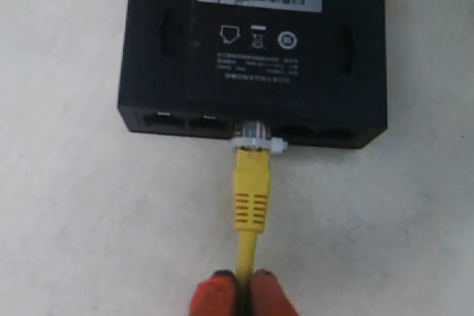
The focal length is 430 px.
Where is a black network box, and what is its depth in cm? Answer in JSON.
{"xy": [296, 63], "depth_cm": 13.1}
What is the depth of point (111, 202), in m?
0.147
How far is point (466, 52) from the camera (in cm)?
16.8
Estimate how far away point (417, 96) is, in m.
0.163
